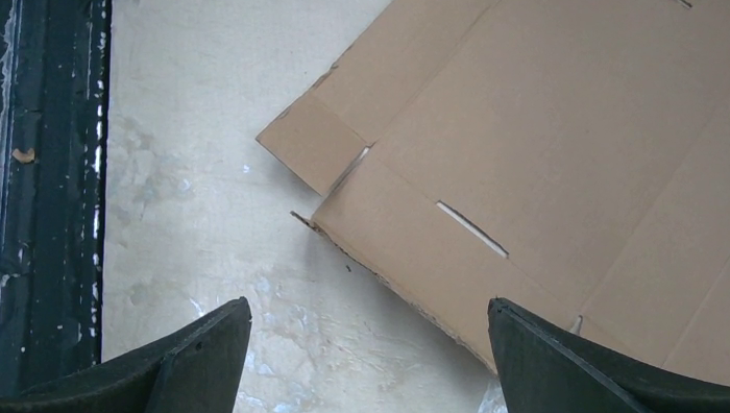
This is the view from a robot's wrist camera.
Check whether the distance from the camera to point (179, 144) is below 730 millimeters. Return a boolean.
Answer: True
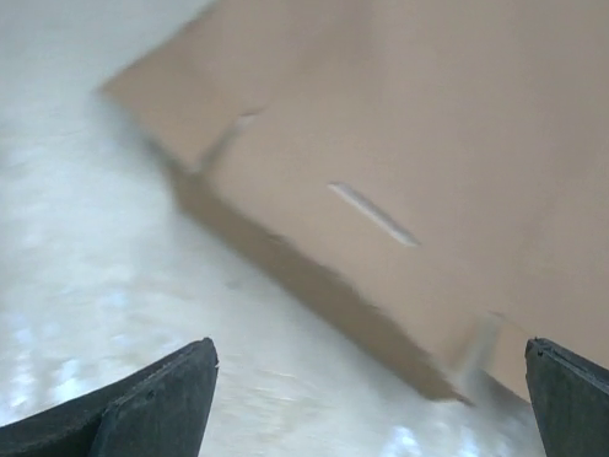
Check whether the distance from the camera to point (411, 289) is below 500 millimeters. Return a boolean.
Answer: True
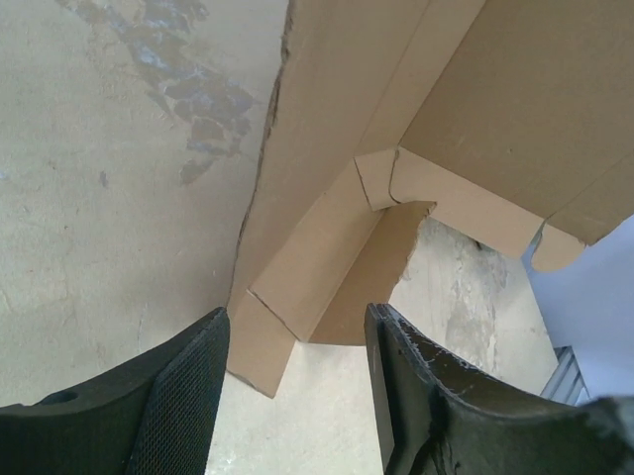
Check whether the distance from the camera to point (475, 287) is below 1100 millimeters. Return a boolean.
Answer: True
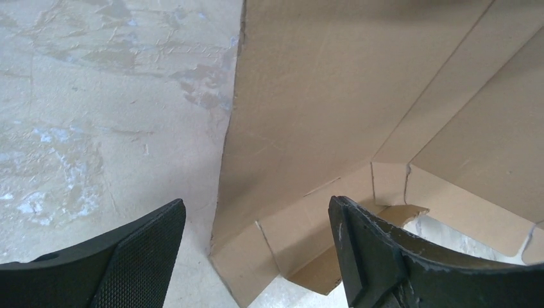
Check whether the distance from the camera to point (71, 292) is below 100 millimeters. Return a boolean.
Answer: True
